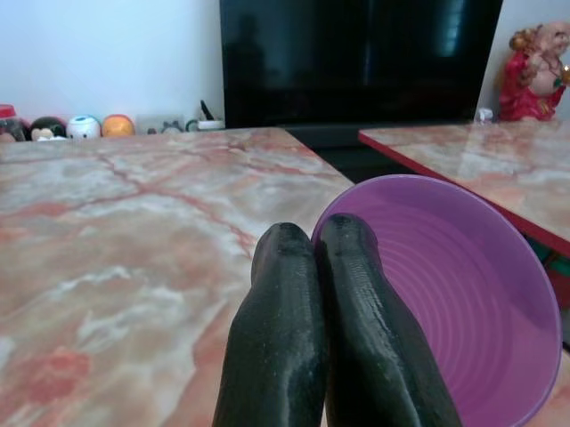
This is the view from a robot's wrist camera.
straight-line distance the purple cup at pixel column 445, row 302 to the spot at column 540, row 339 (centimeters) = 3.0
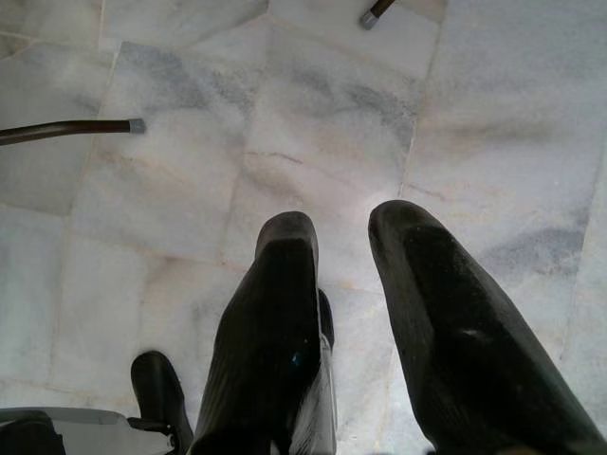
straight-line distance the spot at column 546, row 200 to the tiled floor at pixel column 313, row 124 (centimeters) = 42.3
